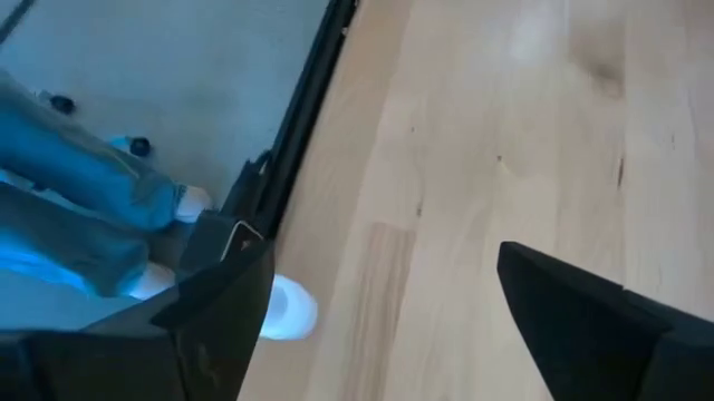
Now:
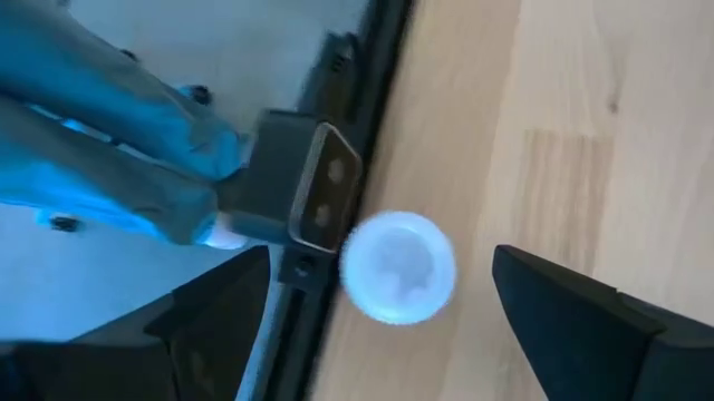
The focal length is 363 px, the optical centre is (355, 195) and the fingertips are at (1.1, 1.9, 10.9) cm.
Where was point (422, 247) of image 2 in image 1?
[283, 300]
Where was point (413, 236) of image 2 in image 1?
[282, 293]
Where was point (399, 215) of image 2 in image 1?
[282, 279]
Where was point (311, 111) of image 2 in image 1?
[231, 213]
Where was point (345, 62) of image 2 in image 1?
[259, 176]
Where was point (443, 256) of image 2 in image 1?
[297, 307]
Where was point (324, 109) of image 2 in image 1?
[240, 212]
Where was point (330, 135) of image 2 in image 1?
[243, 228]
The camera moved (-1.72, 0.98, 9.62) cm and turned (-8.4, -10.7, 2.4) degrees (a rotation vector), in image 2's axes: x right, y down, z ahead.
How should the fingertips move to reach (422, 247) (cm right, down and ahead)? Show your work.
Match in image 1: (283, 300)
Lens distortion: small
Without the rotation = (283, 300) rotated by (8.4, 10.7, -2.4) degrees = (356, 244)
Shift in x = 356 − 422 = -66 px
Pixels from centre = 356 − 355 = 1 px
Depth = (focal length × move right − pixels from centre × move ahead) / shift = (363 × (-1.72) − 1 × 9.62) / (-66) = (-624.36 − 9.62) / (-66) = -633.98 / (-66) = 9.6 cm
Right of the camera = (x − centre x) × depth / focal length = (422 − 355) × 9.6 / 363 = 1.8 cm
Down from the camera = (y − centre y) × depth / focal length = (247 − 195) × 9.6 / 363 = 1.4 cm
Offset = (right, down, depth) − fingertips = (1.8, 1.4, 9.6) − (1.1, 1.9, 10.9) = (0.7, -0.5, -1.3) cm
If I closed now, would that point be between the fingertips? yes
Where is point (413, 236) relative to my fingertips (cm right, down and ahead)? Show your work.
Match in image 1: (282, 293)
Lens distortion: small
Without the rotation = (282, 293) rotated by (8.4, 10.7, -2.4) degrees = (355, 238)
Shift in x = 355 − 413 = -58 px
Pixels from centre = 355 − 355 = 0 px
Depth = (focal length × move right − pixels from centre × move ahead) / shift = (363 × (-1.72) − 0 × 9.62) / (-58) = (-624.36 − 0) / (-58) = -624.36 / (-58) = 10.8 cm
Right of the camera = (x − centre x) × depth / focal length = (413 − 355) × 10.8 / 363 = 1.7 cm
Down from the camera = (y − centre y) × depth / focal length = (236 − 195) × 10.8 / 363 = 1.2 cm
Offset = (right, down, depth) − fingertips = (1.7, 1.2, 10.8) − (1.1, 1.9, 10.9) = (0.6, -0.7, -0.1) cm
If I closed now, would that point be between the fingertips? yes
